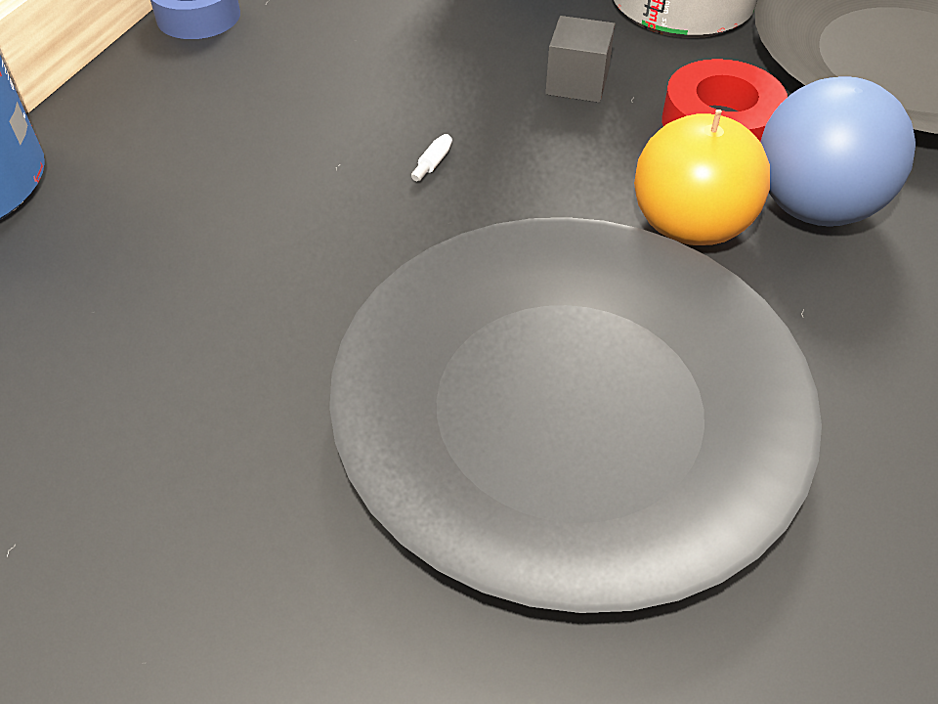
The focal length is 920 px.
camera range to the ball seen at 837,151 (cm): 39
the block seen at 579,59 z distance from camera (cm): 49
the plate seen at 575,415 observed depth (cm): 37
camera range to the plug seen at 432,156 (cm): 46
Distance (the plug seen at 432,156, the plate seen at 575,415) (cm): 17
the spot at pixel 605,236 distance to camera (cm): 41
